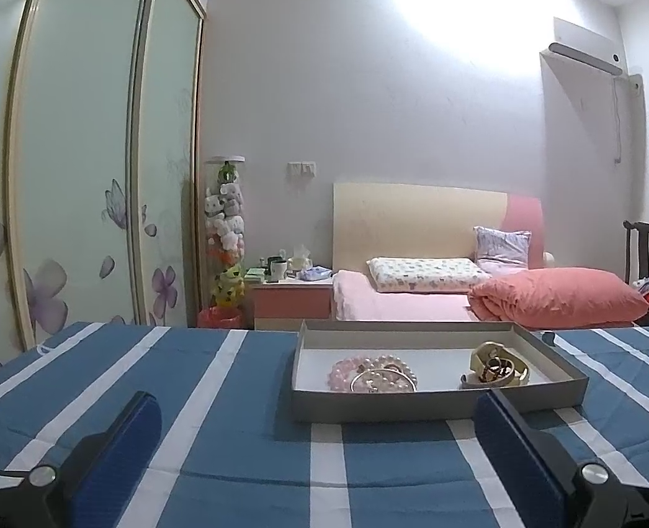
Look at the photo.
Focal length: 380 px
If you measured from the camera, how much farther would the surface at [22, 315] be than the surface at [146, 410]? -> approx. 650 millimeters
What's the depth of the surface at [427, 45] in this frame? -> approx. 2254 millimeters
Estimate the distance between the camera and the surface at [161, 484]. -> approx. 235 millimeters
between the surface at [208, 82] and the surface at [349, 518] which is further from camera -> the surface at [208, 82]
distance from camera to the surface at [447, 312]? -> approx. 1671 millimeters
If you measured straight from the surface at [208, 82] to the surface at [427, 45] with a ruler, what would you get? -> approx. 1498 millimeters
